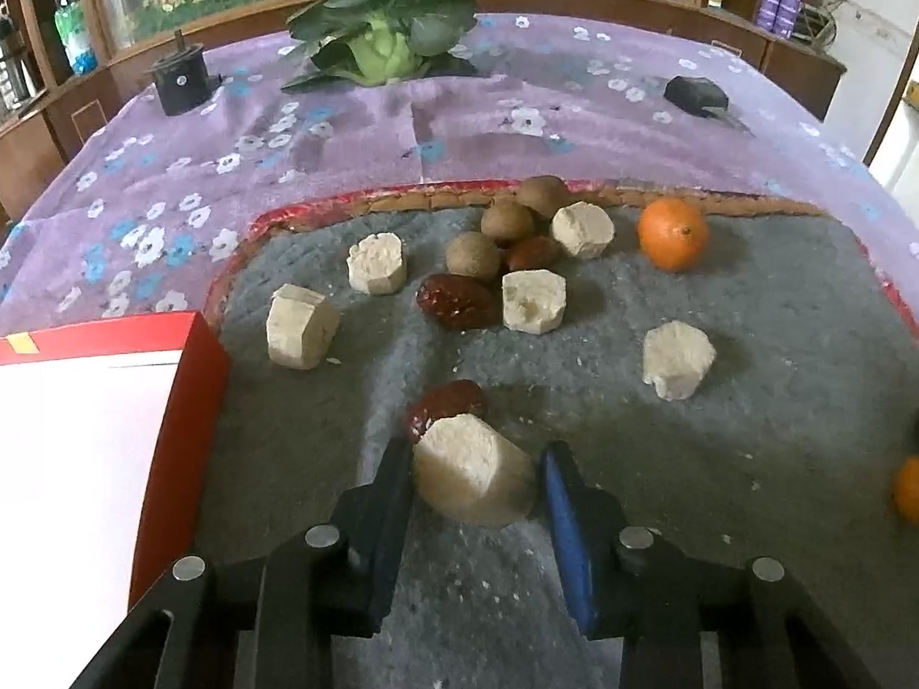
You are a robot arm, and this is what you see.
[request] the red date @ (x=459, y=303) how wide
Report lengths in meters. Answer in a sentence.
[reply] I'd say 0.021 meters.
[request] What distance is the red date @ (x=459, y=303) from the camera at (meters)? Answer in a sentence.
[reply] Its depth is about 0.168 meters.
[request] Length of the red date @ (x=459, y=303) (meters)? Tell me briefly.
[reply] Estimated 0.031 meters.
